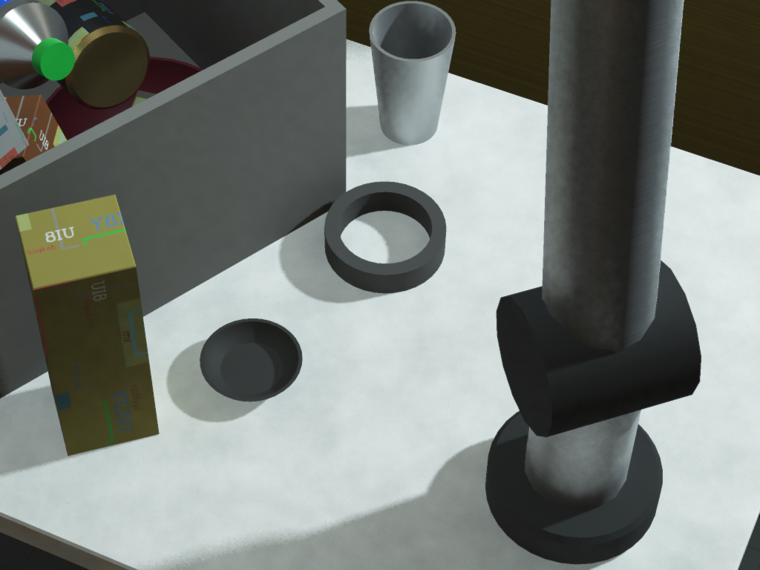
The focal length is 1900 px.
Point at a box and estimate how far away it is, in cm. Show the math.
Position in the image: (90, 322)
Edge pixels: (40, 336), (142, 314)
Size in pixels = sqrt((142 - 40)**2 + (336 - 314)**2) = 104 px
Real size ~ 7.1 cm
Distance = focal length * real size / size in pixels = 1900 * 7.1 / 104 = 129.7 cm
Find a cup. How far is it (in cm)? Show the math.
Position in the image: (408, 79)
Edge pixels: (374, 73), (447, 73)
Size in pixels = 447 - 374 = 73 px
Real size ~ 6.1 cm
Distance = focal length * real size / size in pixels = 1900 * 6.1 / 73 = 158.8 cm
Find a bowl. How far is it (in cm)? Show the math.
Position in the image: (251, 359)
Edge pixels: (200, 359), (302, 359)
Size in pixels = 302 - 200 = 102 px
Real size ~ 7.9 cm
Distance = focal length * real size / size in pixels = 1900 * 7.9 / 102 = 147.2 cm
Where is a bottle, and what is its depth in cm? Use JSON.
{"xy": [33, 44], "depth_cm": 144.4}
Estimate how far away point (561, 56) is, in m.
1.08
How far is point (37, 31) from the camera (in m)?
1.45
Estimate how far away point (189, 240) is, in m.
1.48
